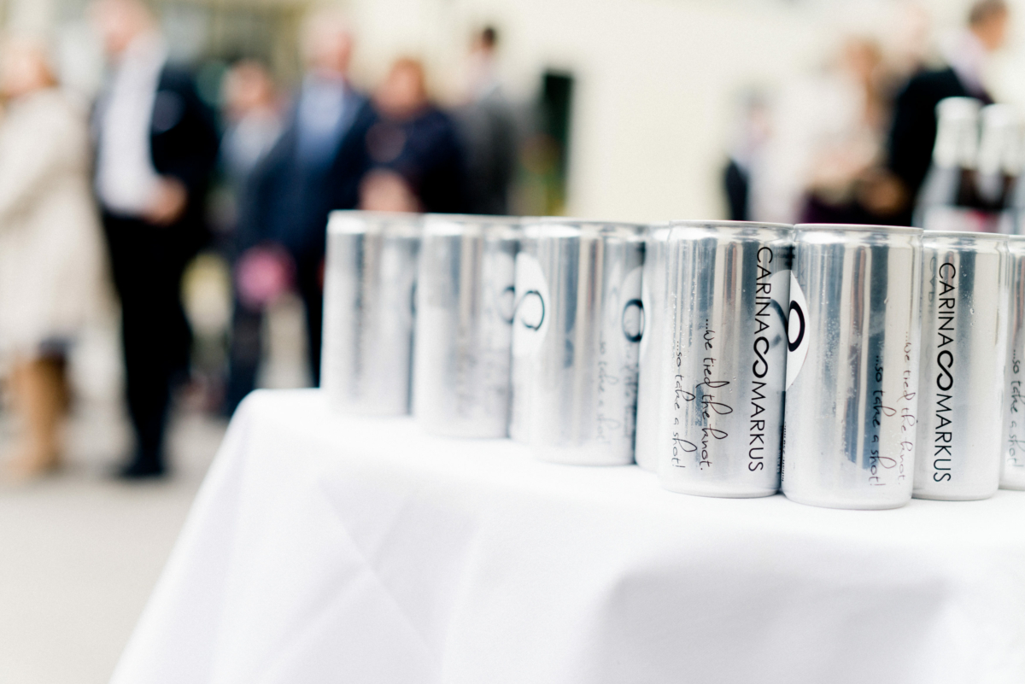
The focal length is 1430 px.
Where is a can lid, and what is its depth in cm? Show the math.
Pixel: (858, 227)
Endpoints: (793, 226), (921, 230)
Size in pixels = √((921 - 793)² + (230 - 226)²) = 128 px
Physical size ≈ 5.1 cm
Distance = focal length × physical size / size in pixels = 1430 × 5.1 / 128 = 57.0 cm
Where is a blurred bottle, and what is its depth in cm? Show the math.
Pixel: (952, 170)
Endpoints: (945, 230), (960, 97)
Size in pixels = √((960 - 945)² + (230 - 97)²) = 134 px
Physical size ≈ 8.8 cm
Distance = focal length × physical size / size in pixels = 1430 × 8.8 / 134 = 93.9 cm
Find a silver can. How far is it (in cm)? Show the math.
Pixel: (852, 365)
Endpoints: (846, 507), (858, 226)
Size in pixels = √((858 - 846)² + (507 - 226)²) = 281 px
Physical size ≈ 11.4 cm
Distance = focal length × physical size / size in pixels = 1430 × 11.4 / 281 = 58.0 cm
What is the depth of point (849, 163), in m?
1.215
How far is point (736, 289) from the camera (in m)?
0.585
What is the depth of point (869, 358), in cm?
58.0
